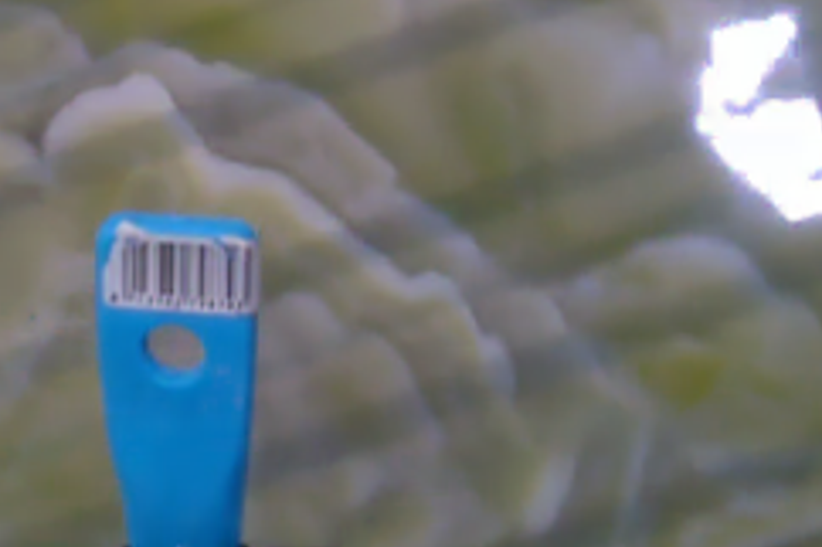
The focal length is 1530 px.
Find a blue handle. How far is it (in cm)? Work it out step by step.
Pixel: (178, 263)
Opposite edges: (106, 421), (249, 421)
Size in pixels = 249 - 106 = 143 px
Physical size ≈ 1.5 cm
Depth = focal length * physical size / size in pixels = 1530 * 1.5 / 143 = 16.0 cm
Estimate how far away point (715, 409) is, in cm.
35.7
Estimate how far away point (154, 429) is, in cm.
15.6
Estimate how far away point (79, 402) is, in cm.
35.8
